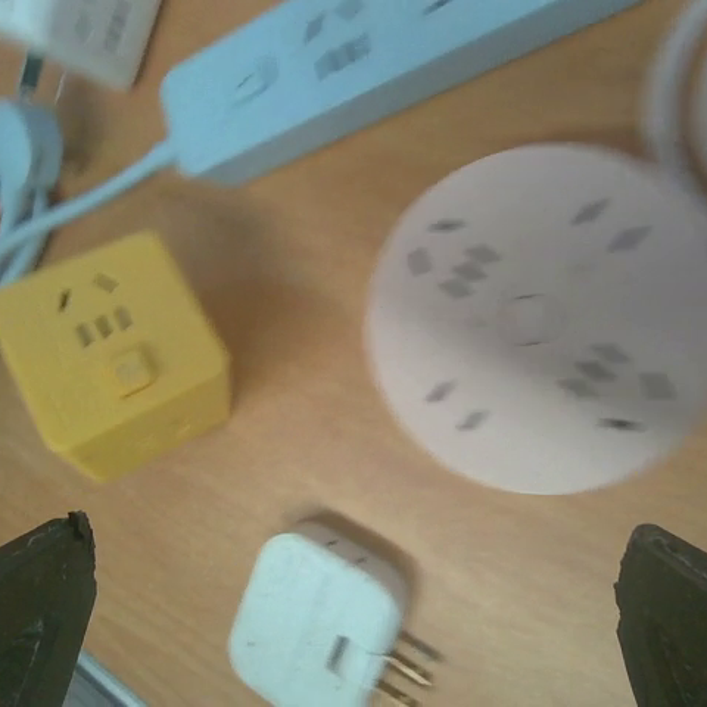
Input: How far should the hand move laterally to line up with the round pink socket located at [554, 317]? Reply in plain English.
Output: It's 5.6cm right.
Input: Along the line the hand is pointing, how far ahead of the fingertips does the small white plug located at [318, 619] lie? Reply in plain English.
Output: 7.1cm ahead.
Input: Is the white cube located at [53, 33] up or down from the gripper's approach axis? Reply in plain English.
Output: Move the gripper up.
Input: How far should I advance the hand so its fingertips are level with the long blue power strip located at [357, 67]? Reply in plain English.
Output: 13.8cm along the approach axis.
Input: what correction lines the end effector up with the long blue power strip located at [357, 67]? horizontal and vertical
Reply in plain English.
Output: 0.0cm right and 7.3cm up.
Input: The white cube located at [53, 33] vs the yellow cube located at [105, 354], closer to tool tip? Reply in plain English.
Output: The closer one is the yellow cube.
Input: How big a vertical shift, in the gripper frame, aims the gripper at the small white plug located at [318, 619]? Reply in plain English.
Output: About 10.4cm down.
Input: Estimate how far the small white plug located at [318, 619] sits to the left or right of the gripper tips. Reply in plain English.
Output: Probably 1.3cm left.
